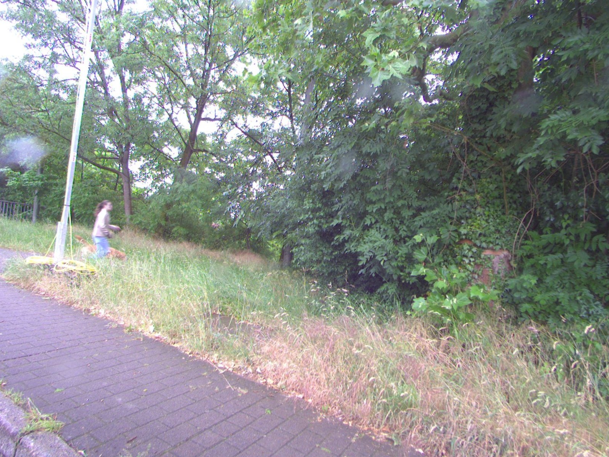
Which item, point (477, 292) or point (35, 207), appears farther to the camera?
point (35, 207)

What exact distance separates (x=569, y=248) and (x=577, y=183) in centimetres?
63

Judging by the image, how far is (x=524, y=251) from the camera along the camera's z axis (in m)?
4.07

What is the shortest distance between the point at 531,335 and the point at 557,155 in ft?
5.55

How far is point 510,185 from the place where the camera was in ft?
13.4

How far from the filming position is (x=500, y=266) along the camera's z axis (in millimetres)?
4121

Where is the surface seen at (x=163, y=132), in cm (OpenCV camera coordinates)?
(-630, -411, 1688)

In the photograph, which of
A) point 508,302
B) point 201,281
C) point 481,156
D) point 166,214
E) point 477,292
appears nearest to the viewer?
point 477,292

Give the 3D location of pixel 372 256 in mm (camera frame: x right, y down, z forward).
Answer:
(801, 312, 4392)

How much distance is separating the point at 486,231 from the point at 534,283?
0.73m

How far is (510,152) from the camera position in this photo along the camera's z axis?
12.2 feet

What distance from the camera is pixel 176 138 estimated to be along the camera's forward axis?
1761cm

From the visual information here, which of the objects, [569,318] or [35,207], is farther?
[35,207]

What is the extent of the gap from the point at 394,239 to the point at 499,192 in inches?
49.3

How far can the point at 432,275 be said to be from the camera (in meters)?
3.97

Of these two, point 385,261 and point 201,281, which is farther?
point 201,281

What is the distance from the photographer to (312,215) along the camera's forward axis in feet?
17.9

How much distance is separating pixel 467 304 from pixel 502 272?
3.17 feet

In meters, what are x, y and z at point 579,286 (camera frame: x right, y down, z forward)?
(2.65, 0.54, 3.62)

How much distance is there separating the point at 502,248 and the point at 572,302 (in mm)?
798

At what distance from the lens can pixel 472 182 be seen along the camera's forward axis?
14.1 feet

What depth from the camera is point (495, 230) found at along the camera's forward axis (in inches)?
162

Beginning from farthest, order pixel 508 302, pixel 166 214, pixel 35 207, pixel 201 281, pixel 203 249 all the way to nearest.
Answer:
pixel 35 207, pixel 166 214, pixel 203 249, pixel 201 281, pixel 508 302
